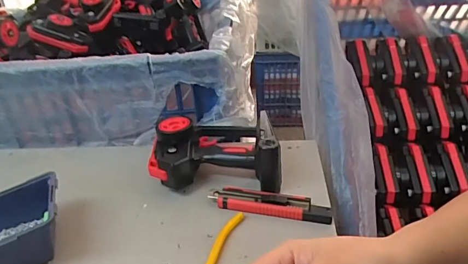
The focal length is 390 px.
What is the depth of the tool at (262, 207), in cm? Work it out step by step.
Edge pixels: (208, 194), (331, 212)
Physical size parallel to the image plane: about 16.7 cm
Size in the image = sqrt((331 - 208)^2 + (212 - 194)^2) = 124 px
Depth = focal length * physical size / size in the image = 390 * 16.7 / 124 = 52.5 cm
